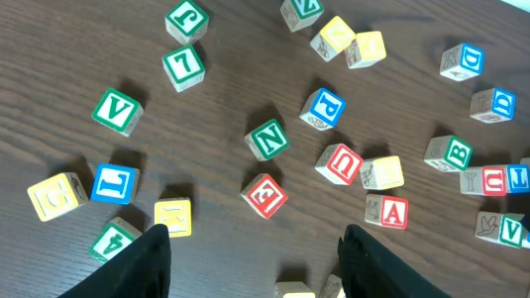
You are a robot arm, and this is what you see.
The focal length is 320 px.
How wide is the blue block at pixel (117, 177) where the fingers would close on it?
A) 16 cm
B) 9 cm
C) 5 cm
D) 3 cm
D
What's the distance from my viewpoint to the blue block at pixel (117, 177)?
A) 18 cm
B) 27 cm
B
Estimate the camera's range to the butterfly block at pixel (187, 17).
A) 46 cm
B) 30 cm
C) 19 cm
B
